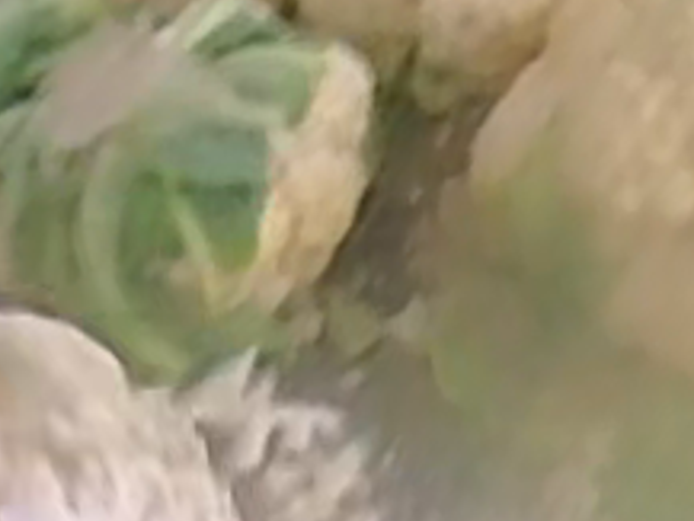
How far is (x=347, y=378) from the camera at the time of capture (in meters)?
0.793

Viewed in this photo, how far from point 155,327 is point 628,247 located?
0.176 meters

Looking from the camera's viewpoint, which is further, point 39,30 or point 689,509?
point 39,30

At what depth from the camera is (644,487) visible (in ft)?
2.464

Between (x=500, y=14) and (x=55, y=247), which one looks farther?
(x=500, y=14)

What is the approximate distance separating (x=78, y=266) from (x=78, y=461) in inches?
14.17

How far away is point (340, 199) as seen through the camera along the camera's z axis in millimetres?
786

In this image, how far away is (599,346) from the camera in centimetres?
80.0

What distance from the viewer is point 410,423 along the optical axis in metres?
0.774

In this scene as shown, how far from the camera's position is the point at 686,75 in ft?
2.447

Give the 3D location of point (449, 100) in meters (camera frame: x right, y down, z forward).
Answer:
(0.043, -0.067, 0.866)

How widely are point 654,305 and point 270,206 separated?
14.8cm

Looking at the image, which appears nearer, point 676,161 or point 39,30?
point 676,161

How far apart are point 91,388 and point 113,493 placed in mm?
22

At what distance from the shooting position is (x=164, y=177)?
2.389 ft

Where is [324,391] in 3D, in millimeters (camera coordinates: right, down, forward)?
(-9, 51, 787)

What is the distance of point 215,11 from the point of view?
2.611ft

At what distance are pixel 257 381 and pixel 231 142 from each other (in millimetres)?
96

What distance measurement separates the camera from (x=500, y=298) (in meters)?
0.824

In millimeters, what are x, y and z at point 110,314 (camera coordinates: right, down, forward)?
(-88, 20, 754)

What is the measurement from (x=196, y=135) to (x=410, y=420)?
0.137 meters
